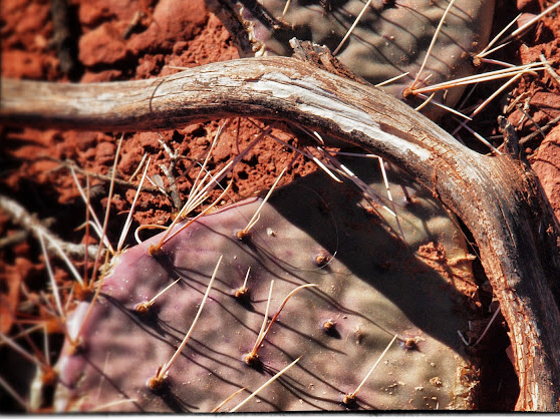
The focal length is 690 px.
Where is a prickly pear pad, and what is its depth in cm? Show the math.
Position in the image: (306, 321)
Opposite edges: (62, 354), (472, 282)
Size in the image = √((472 − 62)² + (354 − 282)²) = 416 px
Actual size ≈ 11.4 cm
Distance from the camera = focal length × actual size ÷ size in the image = 690 × 11.4 ÷ 416 = 18.9 cm
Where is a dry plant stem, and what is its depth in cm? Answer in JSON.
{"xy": [431, 159], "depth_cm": 18.4}
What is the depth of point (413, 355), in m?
0.193
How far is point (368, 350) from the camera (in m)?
0.191
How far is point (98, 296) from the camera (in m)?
0.179
